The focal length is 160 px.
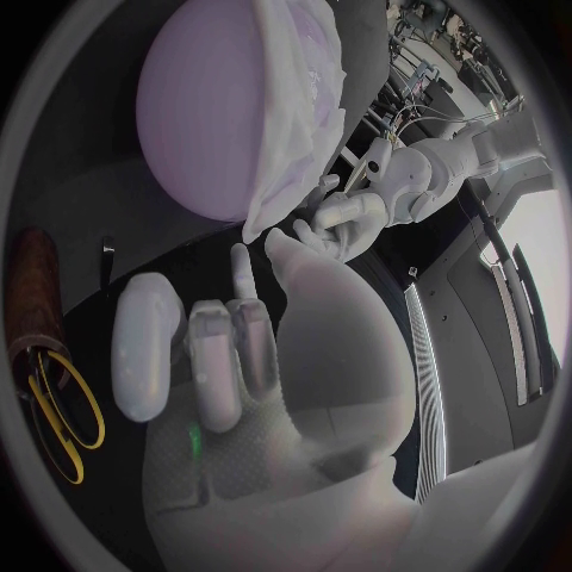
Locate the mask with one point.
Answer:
(299, 73)

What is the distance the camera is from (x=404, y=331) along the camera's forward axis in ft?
4.715

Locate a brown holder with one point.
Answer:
(37, 285)

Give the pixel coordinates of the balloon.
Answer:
(196, 109)
